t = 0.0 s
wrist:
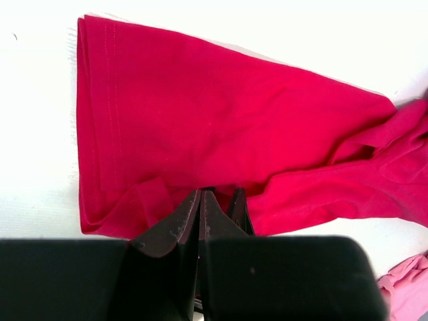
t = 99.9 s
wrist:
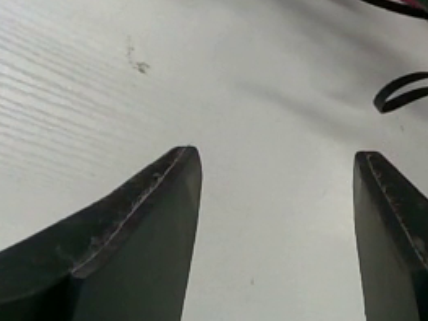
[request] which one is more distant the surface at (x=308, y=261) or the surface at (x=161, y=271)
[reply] The surface at (x=308, y=261).
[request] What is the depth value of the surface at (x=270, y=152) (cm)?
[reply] 40.0 cm.
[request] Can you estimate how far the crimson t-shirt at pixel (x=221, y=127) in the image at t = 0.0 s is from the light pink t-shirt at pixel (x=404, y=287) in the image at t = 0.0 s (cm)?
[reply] 53.7 cm.
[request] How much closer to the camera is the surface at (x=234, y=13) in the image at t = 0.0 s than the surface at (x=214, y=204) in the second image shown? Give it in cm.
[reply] 13.9 cm.
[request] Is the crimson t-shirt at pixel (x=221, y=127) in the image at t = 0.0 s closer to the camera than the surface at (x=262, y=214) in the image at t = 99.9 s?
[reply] Yes.
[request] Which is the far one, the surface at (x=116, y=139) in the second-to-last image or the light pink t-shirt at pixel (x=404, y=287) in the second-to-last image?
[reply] The light pink t-shirt at pixel (x=404, y=287) in the second-to-last image.
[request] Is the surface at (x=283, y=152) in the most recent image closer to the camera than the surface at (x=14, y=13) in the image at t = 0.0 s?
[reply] No.
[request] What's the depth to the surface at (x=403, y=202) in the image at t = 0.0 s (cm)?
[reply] 38.1 cm.
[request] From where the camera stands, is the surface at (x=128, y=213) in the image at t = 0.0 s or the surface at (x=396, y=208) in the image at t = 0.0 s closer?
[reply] The surface at (x=128, y=213) in the image at t = 0.0 s.
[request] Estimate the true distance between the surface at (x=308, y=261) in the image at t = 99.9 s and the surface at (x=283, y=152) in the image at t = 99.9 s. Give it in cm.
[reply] 7.1 cm.
